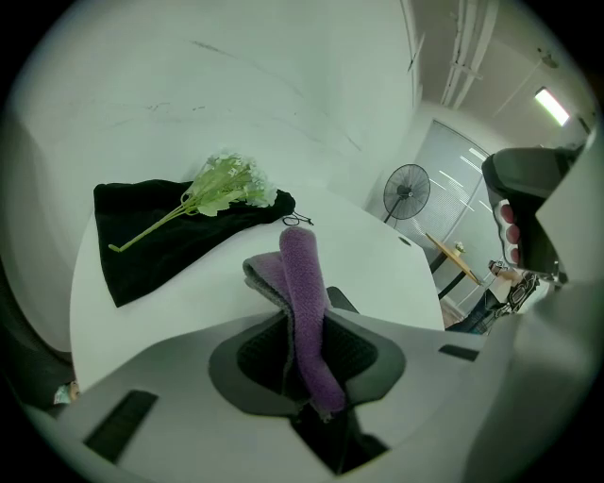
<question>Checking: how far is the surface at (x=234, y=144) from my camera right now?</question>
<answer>That's 11.6 inches.</answer>
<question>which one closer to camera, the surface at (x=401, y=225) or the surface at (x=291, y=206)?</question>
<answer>The nearer one is the surface at (x=291, y=206).</answer>
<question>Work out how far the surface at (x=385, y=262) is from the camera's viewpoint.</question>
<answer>Estimated at 12.0 inches.</answer>
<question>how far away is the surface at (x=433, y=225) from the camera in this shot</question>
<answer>Maybe 68.2 inches.</answer>
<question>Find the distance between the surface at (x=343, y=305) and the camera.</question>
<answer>Roughly 5.8 inches from the viewpoint.</answer>
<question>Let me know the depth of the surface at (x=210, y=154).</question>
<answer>Looks like 10.5 inches.</answer>
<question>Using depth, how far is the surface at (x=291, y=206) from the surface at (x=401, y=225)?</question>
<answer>Roughly 95.1 inches.</answer>
